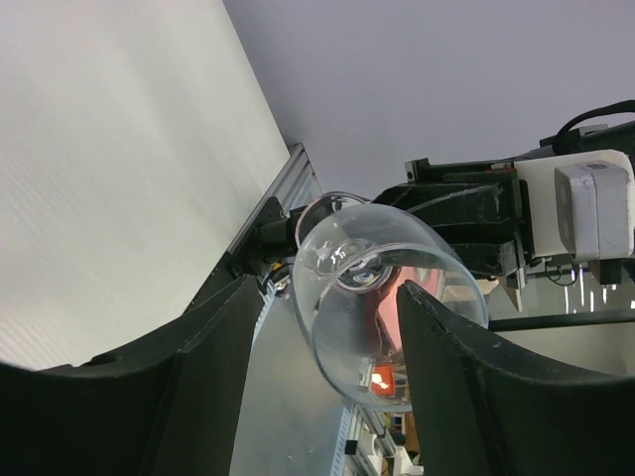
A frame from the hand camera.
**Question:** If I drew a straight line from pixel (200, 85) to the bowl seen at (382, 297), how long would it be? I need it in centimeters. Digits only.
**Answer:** 50.2

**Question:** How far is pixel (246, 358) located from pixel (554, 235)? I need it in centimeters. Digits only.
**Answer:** 19.2

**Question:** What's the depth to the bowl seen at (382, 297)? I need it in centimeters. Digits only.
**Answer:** 17.5

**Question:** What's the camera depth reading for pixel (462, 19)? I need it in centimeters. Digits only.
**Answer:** 63.8

